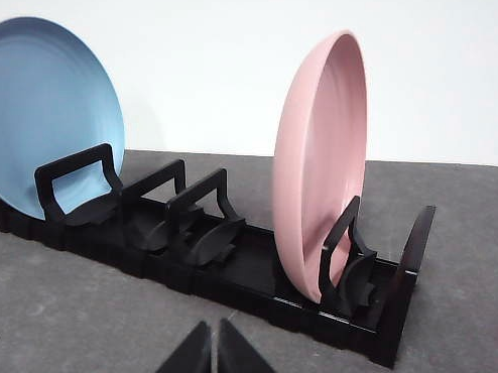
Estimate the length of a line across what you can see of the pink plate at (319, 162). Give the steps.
Real size: about 17.3 cm
Edges: (309, 297), (328, 37)
Apparent size = sqrt((328 - 309)^2 + (297 - 37)^2) = 261 px
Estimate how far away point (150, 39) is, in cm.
66.4
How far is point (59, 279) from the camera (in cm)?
40.2
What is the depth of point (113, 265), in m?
0.42
